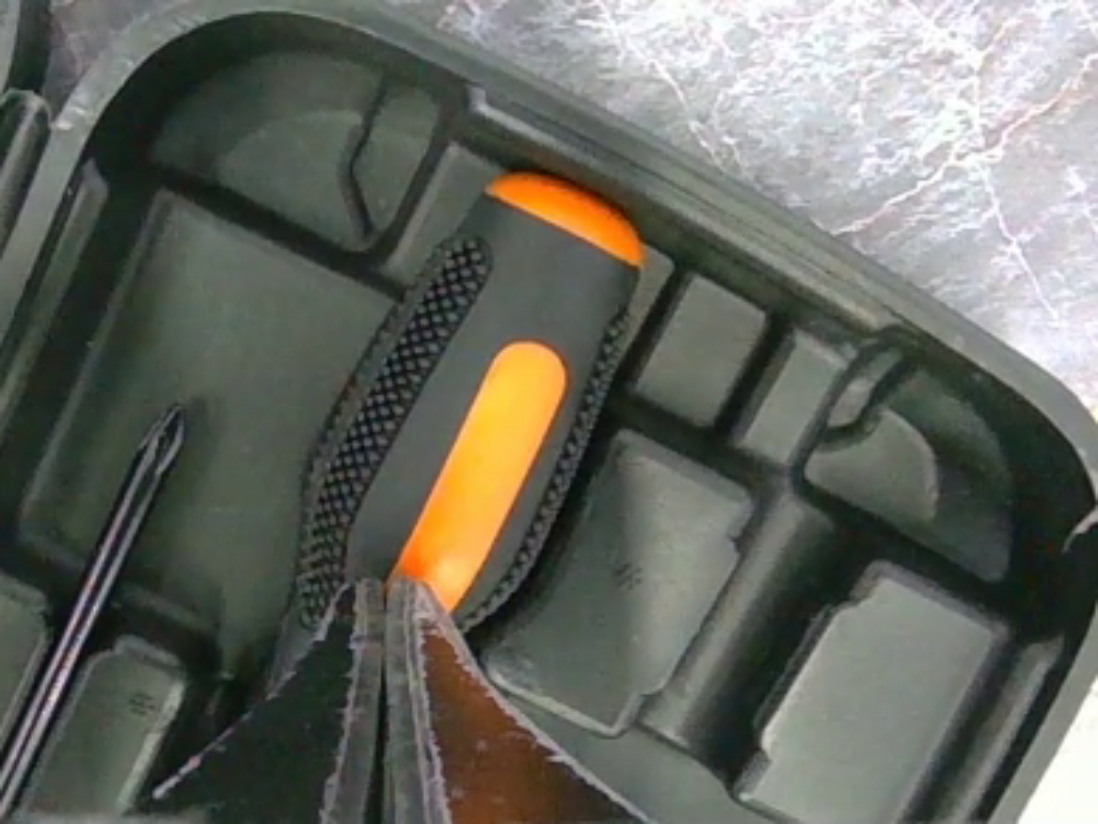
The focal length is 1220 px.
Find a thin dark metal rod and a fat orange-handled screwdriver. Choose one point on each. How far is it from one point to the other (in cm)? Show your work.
Thin dark metal rod: pixel (18, 757), depth ≈ 16.6 cm
Fat orange-handled screwdriver: pixel (458, 433), depth ≈ 14.7 cm
Gap across the image ≈ 7.4 cm
Depth gap = 16.6 - 14.7 = 1.9 cm
Straight-line distance = sqrt(gap across the image^2 + depth gap^2) = sqrt(7.4^2 + 1.9^2) = 7.6 cm
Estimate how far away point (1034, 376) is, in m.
0.147
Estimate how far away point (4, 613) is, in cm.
16.3
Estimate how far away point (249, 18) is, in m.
0.145
